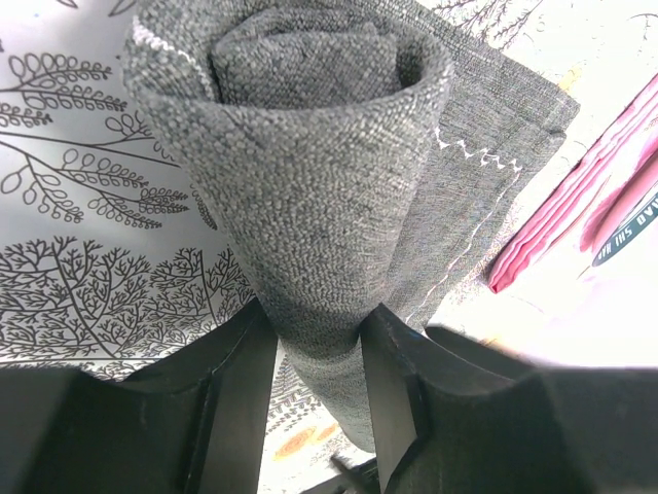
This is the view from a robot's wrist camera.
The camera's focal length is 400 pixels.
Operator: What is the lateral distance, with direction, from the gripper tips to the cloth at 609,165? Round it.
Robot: Right: 19 centimetres.
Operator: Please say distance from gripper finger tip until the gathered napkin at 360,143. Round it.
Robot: 9 centimetres.
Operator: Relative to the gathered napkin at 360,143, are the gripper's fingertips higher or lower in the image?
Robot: Lower.
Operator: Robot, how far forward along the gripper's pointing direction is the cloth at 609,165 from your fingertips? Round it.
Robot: 14 centimetres.
